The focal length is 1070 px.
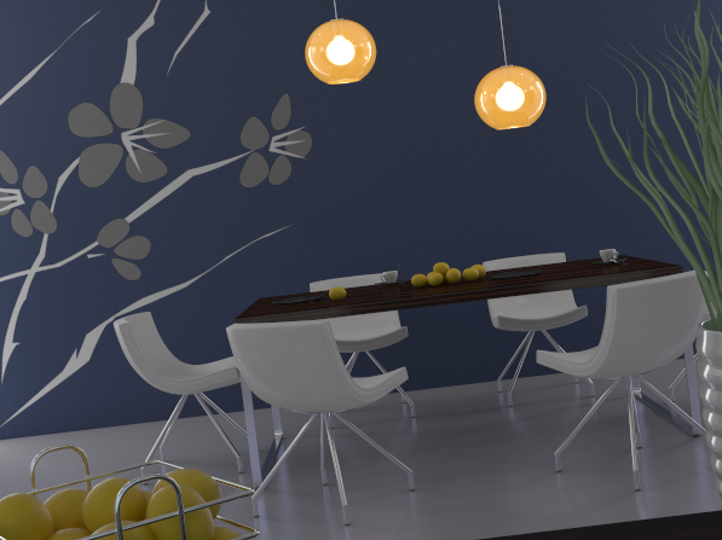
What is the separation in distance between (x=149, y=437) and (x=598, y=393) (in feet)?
8.71

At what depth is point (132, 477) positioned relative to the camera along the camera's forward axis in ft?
17.9

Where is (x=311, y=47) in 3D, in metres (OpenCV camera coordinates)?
(-0.24, -1.10, 5.24)

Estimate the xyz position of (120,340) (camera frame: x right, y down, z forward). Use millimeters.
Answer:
(-1176, 341, 5278)

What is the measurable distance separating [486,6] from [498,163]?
1.01 metres

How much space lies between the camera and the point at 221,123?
6.88 meters

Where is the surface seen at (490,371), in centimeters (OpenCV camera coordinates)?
(84, 65, 696)

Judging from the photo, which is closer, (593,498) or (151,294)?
(593,498)

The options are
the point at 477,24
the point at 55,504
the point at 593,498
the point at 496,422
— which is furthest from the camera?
the point at 477,24

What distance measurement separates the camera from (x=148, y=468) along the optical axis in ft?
18.5

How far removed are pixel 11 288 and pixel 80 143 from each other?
40.8 inches

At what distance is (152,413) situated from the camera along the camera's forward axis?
23.0 feet

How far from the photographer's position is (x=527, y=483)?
4467mm

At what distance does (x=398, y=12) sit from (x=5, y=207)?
282 centimetres

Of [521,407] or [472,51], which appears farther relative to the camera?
[472,51]

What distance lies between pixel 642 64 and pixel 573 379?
2.07 meters

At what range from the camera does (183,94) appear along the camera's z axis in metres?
6.87

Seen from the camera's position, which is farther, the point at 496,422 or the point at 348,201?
the point at 348,201

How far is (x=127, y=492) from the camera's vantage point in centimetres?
89

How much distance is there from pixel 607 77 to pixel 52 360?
402 cm

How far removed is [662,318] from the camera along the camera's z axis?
164 inches

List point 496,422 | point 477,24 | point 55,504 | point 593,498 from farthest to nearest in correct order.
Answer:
1. point 477,24
2. point 496,422
3. point 593,498
4. point 55,504

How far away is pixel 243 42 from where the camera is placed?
6.85 metres
